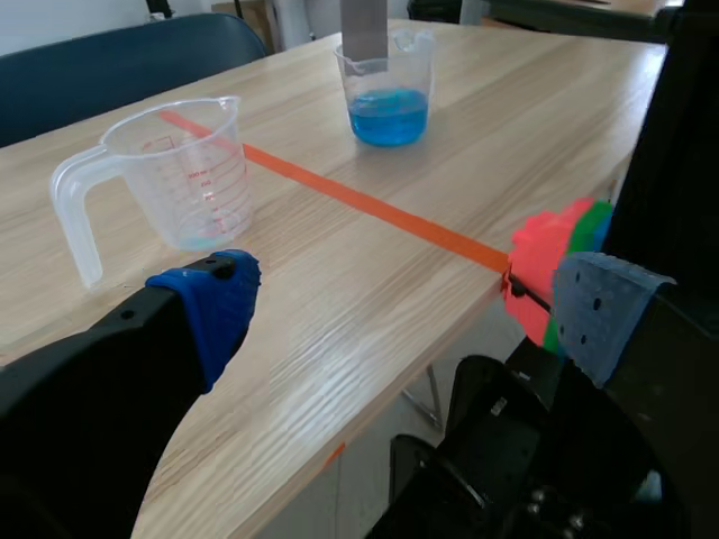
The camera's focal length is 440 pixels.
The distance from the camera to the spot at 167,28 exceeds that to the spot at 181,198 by 41.5 cm.
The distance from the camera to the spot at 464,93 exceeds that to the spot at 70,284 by 21.8 cm.
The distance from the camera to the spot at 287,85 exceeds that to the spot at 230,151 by 32.3 cm.
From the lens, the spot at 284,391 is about 23.0 cm away.
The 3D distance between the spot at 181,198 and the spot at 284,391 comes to 15.0 cm.
